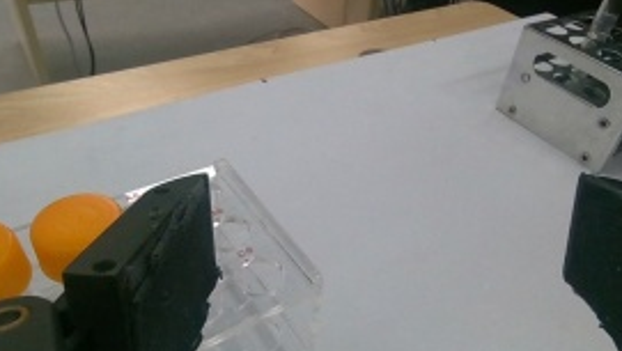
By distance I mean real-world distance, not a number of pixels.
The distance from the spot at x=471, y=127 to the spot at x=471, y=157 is 43 millimeters.
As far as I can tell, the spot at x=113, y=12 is 2155 millimeters from the camera.
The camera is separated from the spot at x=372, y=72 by 450 millimeters.
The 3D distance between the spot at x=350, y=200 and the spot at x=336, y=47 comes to 265 millimeters.
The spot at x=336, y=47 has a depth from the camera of 532 millimeters.
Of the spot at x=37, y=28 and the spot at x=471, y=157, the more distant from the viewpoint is the spot at x=37, y=28.
